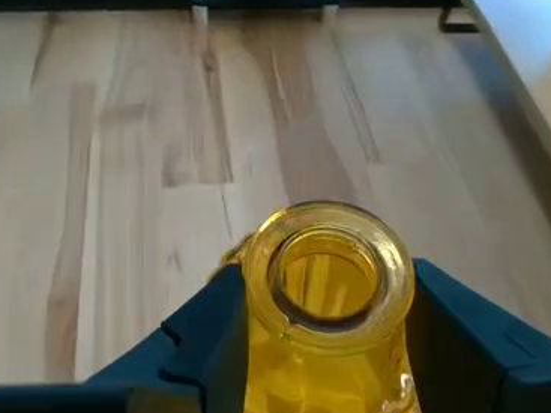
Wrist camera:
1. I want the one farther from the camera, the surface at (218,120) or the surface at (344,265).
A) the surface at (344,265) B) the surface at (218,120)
B)
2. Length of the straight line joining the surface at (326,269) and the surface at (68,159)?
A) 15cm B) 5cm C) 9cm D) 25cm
D)
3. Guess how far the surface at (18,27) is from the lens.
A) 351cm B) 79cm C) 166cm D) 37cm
D)
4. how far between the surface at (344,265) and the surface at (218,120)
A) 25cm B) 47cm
A)
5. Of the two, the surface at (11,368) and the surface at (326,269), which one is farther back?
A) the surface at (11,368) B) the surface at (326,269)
A)
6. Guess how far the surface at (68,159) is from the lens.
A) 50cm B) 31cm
B)
